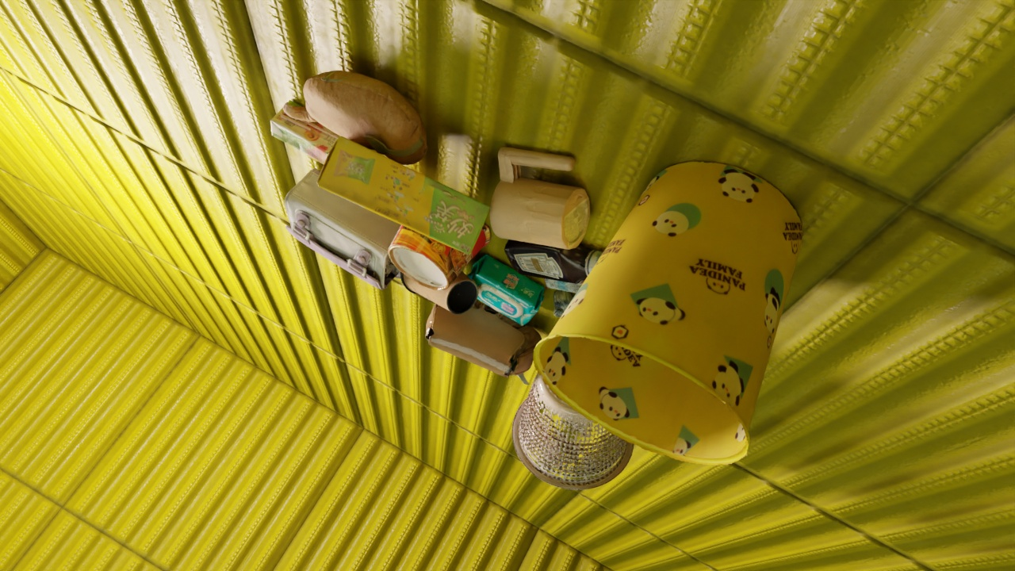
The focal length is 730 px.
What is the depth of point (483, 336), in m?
1.239
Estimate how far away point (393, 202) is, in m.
0.927
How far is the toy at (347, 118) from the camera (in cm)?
96.0
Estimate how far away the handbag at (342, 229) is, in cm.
123.3
